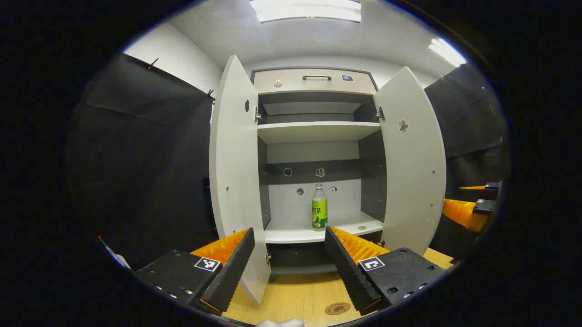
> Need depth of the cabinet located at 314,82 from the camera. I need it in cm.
47.1 cm
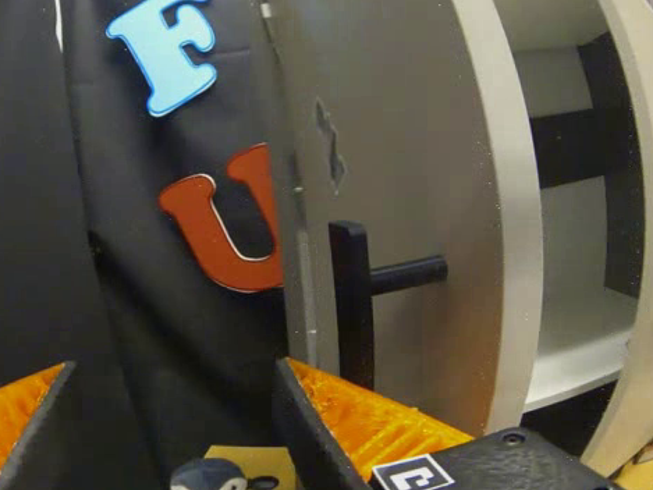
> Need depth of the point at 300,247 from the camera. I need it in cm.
37.8 cm
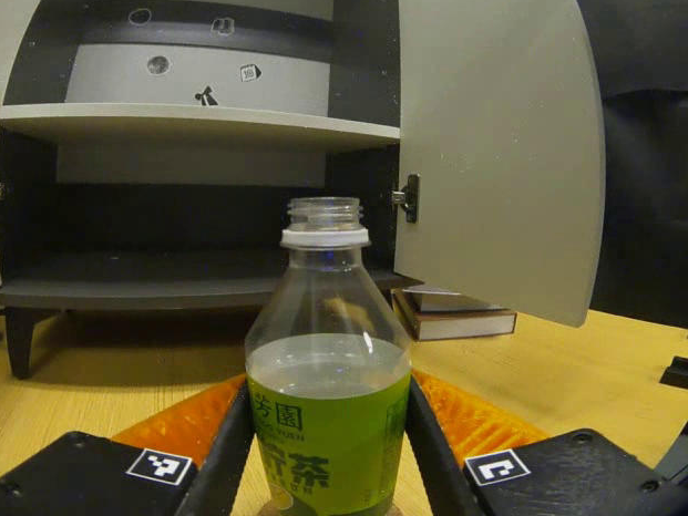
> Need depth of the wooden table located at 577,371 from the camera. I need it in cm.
40.0 cm
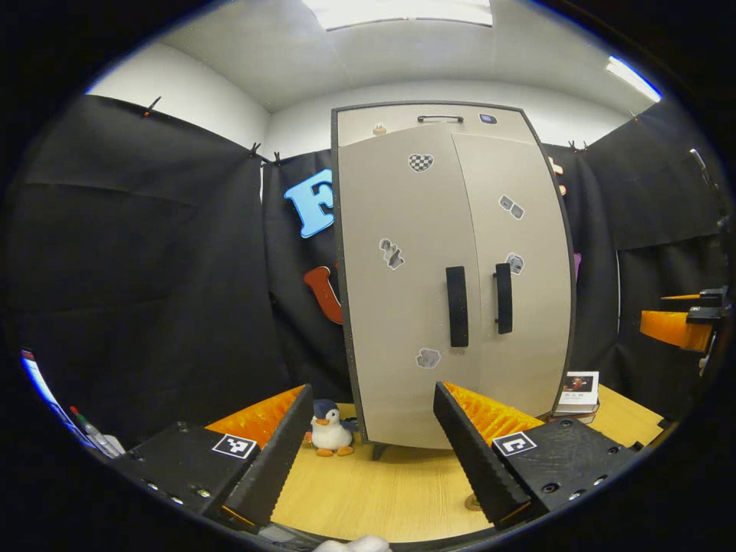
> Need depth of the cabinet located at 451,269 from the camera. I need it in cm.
42.2 cm
